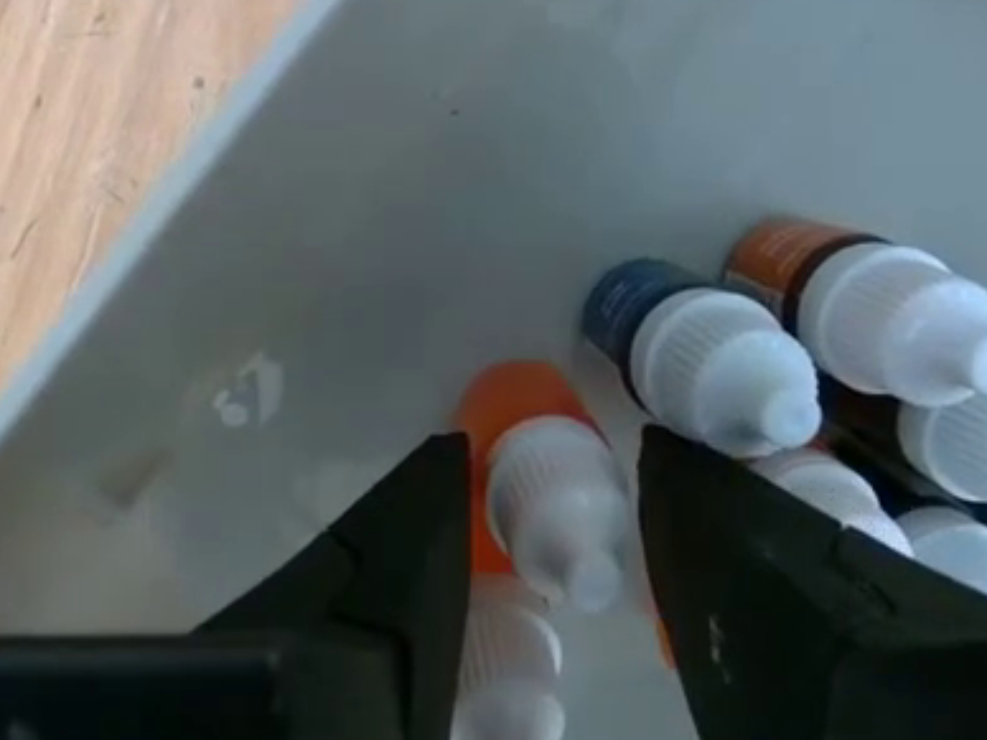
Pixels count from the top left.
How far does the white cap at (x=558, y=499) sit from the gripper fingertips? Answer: 19 mm
